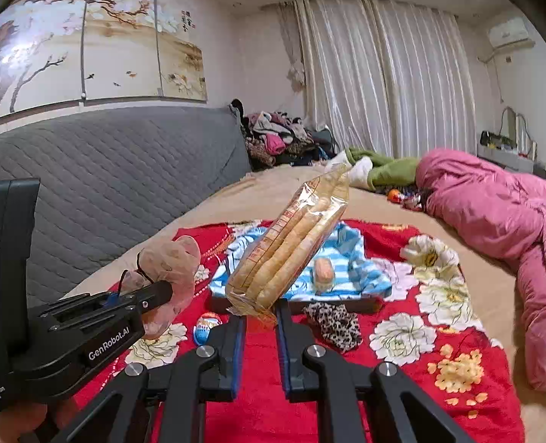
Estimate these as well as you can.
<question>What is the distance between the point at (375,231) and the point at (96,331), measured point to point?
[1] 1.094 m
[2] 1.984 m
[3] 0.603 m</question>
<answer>[3]</answer>
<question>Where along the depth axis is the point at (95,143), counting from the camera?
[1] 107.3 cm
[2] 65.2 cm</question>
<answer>[2]</answer>
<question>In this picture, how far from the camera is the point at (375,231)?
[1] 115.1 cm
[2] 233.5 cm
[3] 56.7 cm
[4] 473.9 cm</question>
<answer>[3]</answer>
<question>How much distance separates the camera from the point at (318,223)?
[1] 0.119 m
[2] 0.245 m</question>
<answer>[1]</answer>
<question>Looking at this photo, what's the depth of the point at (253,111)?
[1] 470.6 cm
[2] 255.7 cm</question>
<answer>[2]</answer>
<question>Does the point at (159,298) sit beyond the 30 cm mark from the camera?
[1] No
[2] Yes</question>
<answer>[1]</answer>
